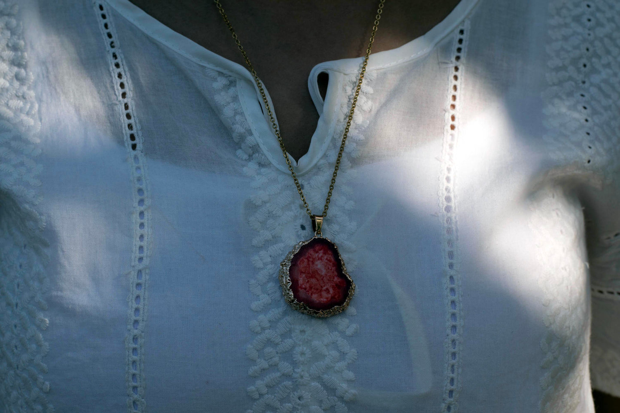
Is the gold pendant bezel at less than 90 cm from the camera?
Yep.

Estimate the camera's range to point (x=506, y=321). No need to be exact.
It's 43 cm away.

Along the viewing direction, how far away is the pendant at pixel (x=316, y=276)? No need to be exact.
Around 42 cm.

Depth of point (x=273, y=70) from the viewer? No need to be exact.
Somewhere near 46 cm.

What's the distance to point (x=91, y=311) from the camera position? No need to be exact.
Close to 41 cm.

